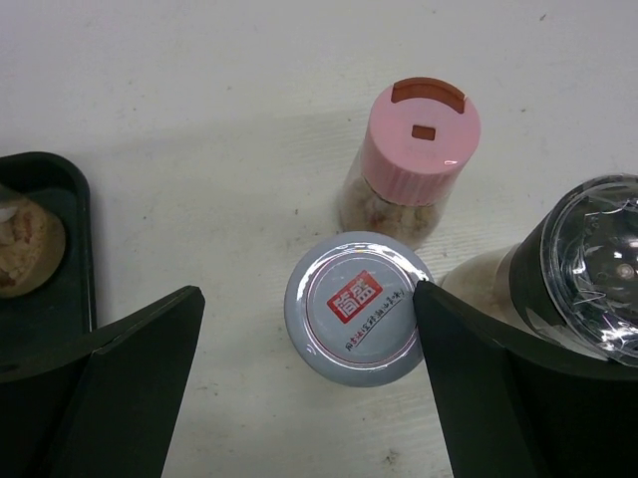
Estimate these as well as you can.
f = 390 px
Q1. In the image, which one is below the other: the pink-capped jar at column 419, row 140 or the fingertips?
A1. the fingertips

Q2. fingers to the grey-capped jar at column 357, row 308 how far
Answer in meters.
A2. roughly 0.021 m

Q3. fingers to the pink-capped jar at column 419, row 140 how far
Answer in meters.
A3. roughly 0.076 m

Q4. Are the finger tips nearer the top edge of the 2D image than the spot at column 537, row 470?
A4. yes

